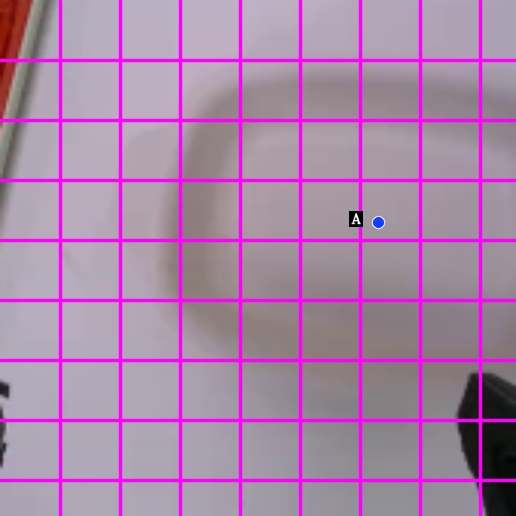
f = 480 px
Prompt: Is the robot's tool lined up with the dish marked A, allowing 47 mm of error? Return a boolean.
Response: false

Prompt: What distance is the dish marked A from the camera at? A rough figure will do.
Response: 245 mm

